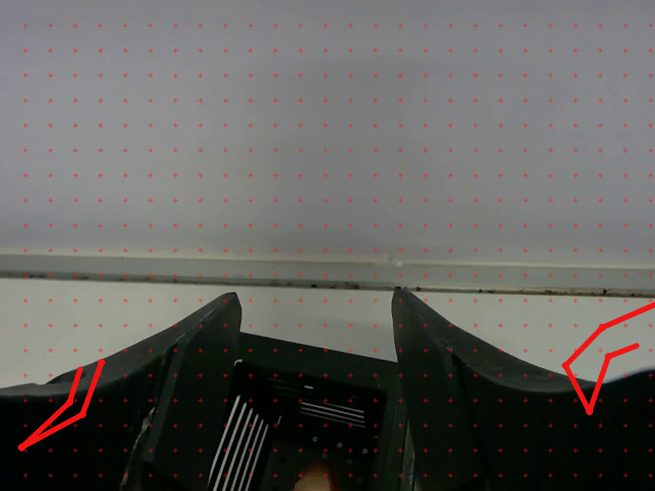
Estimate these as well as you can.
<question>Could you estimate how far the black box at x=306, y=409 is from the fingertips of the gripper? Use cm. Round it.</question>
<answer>12 cm.</answer>
